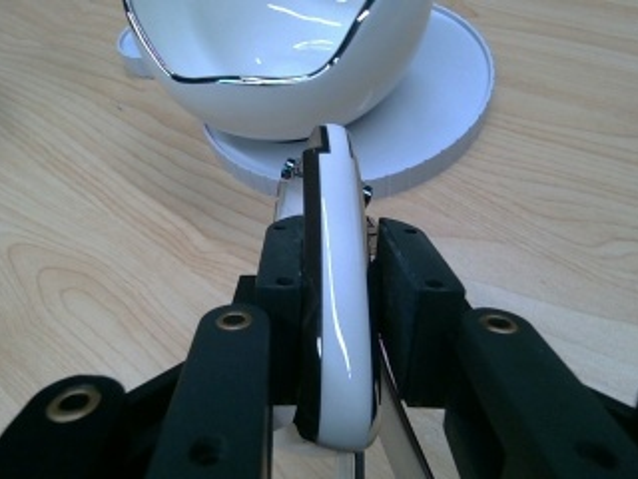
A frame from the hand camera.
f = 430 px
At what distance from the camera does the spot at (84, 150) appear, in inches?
10.5 inches
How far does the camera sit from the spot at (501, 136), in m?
0.227 metres
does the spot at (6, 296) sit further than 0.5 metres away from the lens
nope
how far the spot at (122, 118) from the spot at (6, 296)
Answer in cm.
12.9 centimetres
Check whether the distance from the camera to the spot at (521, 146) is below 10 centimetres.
nope
